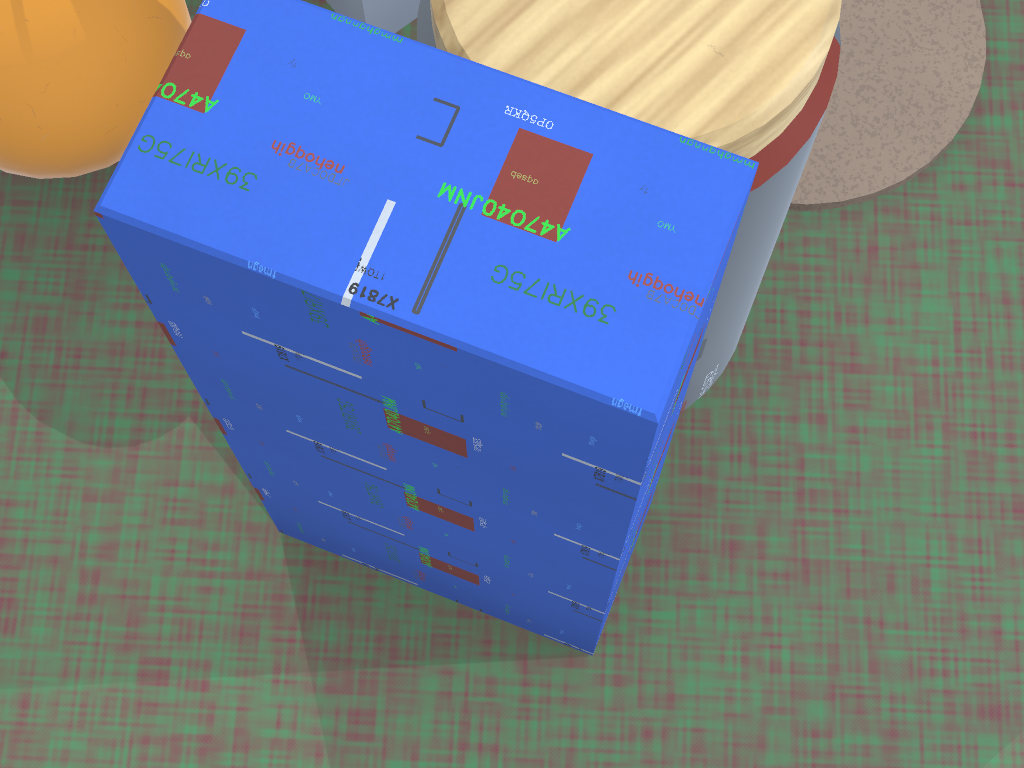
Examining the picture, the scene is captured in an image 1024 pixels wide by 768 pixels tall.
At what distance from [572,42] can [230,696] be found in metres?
0.188

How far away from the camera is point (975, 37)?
434 mm

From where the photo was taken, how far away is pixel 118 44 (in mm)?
380

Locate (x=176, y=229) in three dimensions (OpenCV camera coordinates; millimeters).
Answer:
(-44, -20, 219)

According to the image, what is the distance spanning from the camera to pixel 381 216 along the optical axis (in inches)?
8.66

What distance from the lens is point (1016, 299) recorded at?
1.365 feet

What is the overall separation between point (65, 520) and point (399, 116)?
20.8 cm

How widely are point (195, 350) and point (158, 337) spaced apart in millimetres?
149

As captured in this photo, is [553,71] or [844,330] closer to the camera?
[553,71]

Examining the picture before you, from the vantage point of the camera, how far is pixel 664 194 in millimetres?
221

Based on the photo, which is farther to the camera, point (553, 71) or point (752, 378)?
point (752, 378)

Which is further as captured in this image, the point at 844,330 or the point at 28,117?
the point at 844,330

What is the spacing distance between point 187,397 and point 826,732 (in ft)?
0.562

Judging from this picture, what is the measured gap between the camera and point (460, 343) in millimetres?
215

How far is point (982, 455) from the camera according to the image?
0.403m

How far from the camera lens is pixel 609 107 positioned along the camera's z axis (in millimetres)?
265

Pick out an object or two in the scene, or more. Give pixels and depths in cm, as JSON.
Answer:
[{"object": "box", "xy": [426, 299], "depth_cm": 21.6}]

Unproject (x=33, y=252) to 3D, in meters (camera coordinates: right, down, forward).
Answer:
(-0.120, -0.033, 0.420)
